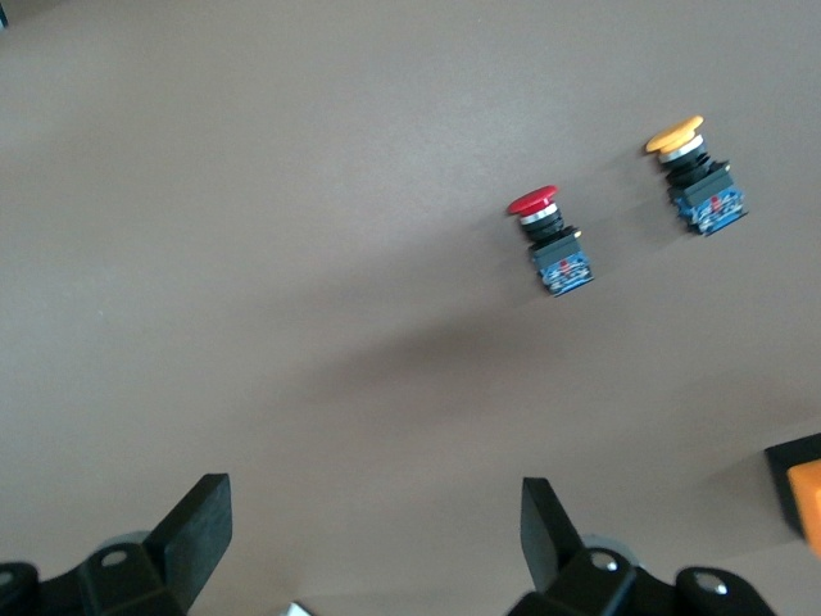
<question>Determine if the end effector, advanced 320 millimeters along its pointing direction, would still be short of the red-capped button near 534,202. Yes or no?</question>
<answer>no</answer>
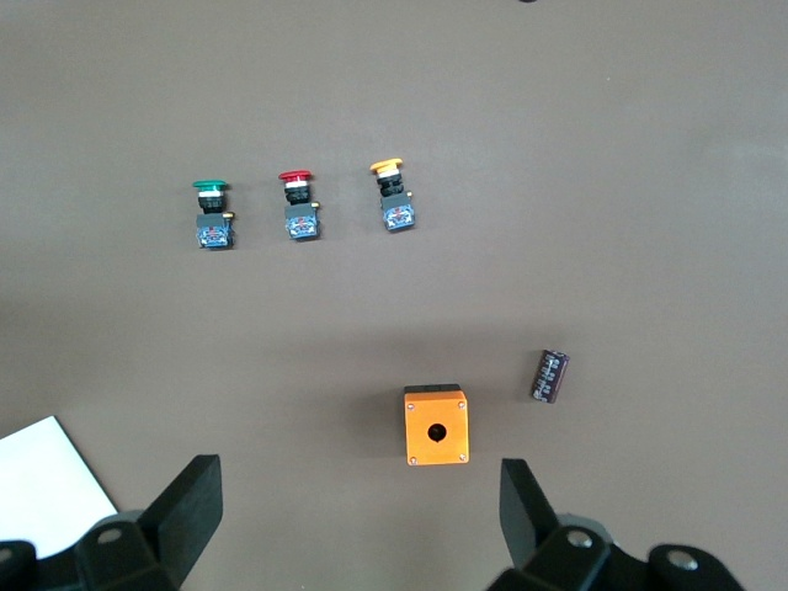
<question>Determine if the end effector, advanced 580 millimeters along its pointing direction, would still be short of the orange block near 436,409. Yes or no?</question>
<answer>no</answer>
